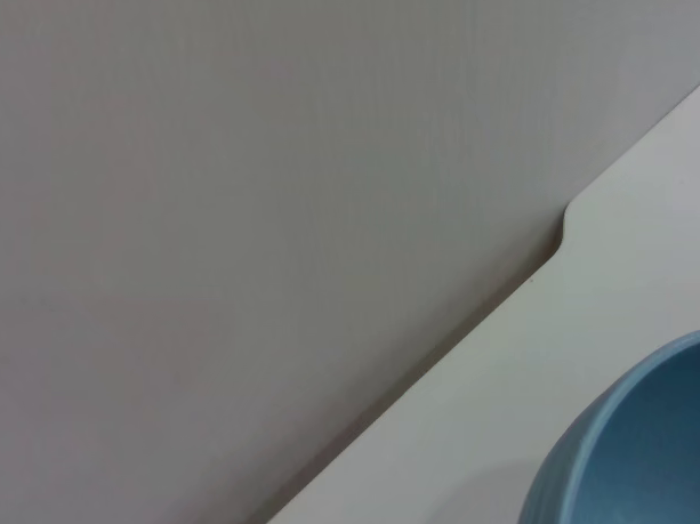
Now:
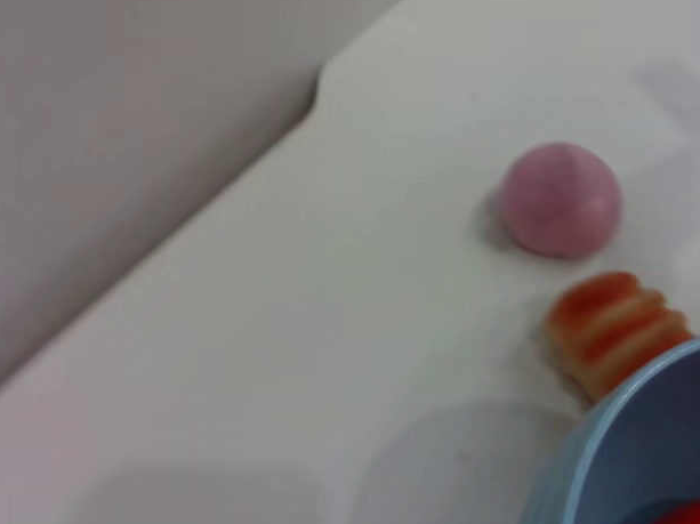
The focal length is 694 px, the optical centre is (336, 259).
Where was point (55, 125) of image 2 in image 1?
[344, 255]
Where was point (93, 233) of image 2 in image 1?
[358, 342]
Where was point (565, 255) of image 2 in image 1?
out of view
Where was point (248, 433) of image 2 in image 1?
out of view
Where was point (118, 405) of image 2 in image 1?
[380, 498]
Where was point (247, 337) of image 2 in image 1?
[492, 443]
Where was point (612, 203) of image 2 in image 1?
out of view
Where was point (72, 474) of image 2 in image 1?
out of view
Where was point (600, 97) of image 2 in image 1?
out of view
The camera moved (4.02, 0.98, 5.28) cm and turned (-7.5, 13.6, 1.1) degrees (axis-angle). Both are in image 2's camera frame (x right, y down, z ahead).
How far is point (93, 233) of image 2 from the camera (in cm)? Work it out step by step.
Match in image 1: (358, 342)
Lens distortion: small
Corrected for the turn = (358, 342) rotated by (7.5, -13.6, -1.1) degrees = (192, 252)
Disparity in x = 192 - 93 = 99 px
Pixels from centre = 192 - 336 = -144 px
Depth = (focal length * move right - pixels from centre * move ahead) / disparity = (694 * 4.02 - (-144) * 5.28) / 99 = (2789.88 - (-760.32)) / 99 = 3550.2 / 99 = 35.9 cm
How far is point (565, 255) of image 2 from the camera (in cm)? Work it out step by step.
Match in image 1: out of view, so can't triangulate
Estimated depth ~ 38.1 cm
